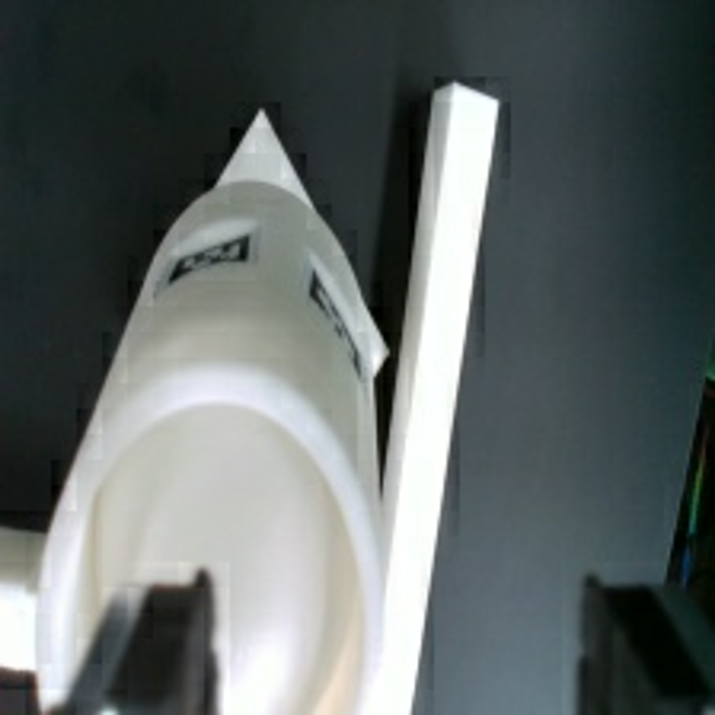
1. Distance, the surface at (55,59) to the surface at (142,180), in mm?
42
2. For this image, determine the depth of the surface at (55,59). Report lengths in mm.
210
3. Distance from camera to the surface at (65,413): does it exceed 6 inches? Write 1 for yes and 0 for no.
1
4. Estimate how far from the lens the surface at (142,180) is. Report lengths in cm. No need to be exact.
22
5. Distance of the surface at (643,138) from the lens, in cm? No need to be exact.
25
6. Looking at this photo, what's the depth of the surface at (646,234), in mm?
258
